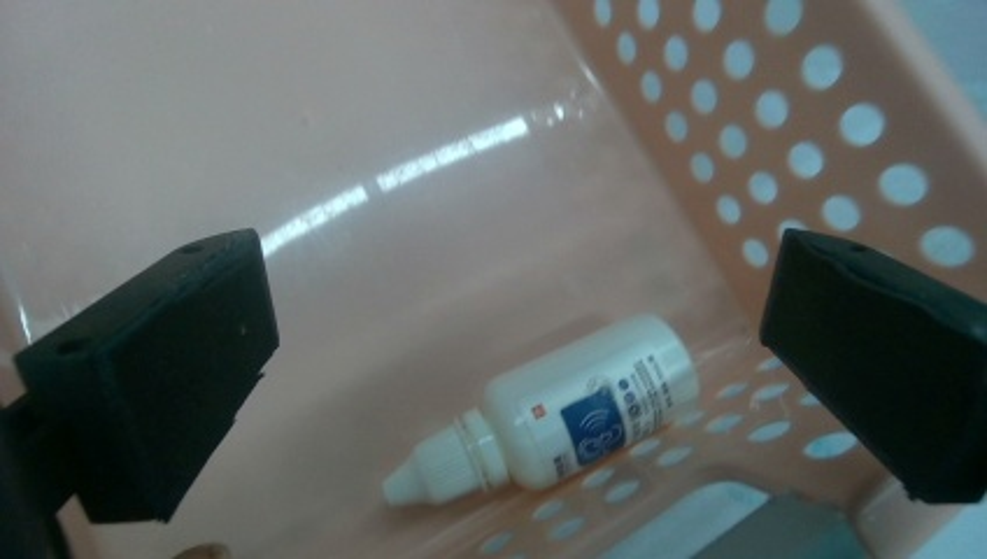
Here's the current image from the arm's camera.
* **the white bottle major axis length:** 3 inches
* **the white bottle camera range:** 5 inches
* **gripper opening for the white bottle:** 1 inch
